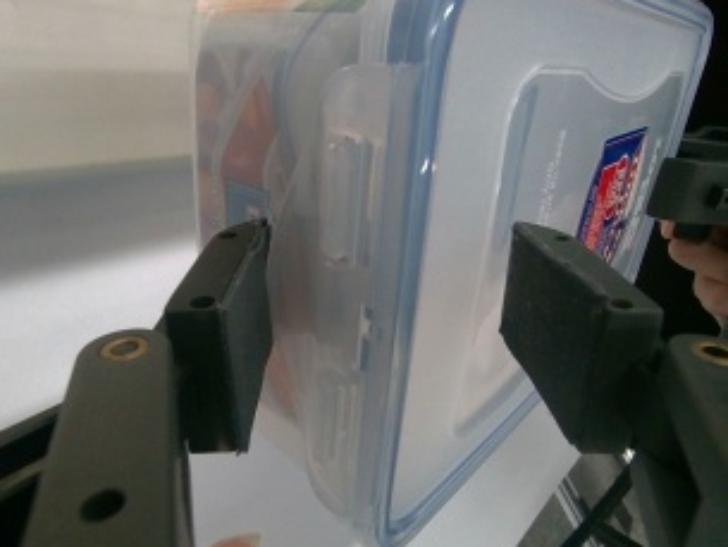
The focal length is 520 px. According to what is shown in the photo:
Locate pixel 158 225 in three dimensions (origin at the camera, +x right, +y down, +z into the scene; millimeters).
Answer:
(-108, -25, 271)

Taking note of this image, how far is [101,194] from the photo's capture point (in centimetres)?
25.8

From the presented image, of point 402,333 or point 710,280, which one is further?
point 710,280

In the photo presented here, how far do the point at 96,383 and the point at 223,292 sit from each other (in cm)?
2.3

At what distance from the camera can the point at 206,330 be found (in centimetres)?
7.8

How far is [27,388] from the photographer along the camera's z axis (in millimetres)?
202

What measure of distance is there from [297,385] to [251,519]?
14.2cm

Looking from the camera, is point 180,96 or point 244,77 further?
point 180,96

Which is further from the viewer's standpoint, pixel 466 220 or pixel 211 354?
pixel 466 220

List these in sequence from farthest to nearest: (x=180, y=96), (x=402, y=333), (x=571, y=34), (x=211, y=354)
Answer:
(x=180, y=96) → (x=571, y=34) → (x=402, y=333) → (x=211, y=354)

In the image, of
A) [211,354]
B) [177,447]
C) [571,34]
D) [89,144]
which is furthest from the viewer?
[89,144]

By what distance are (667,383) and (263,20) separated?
99 mm

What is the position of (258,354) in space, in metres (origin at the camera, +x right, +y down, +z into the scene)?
(-0.020, 0.015, 0.096)

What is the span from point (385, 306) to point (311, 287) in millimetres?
19

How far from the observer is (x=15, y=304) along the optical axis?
0.212 metres

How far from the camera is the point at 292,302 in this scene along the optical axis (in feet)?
0.386

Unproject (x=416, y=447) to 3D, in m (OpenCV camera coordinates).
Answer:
(0.013, 0.043, 0.129)

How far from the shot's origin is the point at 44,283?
0.223 m

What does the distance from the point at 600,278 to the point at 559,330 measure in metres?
0.011

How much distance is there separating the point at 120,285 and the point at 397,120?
0.200 metres

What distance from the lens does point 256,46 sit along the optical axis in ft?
0.360

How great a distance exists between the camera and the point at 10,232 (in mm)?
223

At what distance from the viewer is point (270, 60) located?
107 millimetres
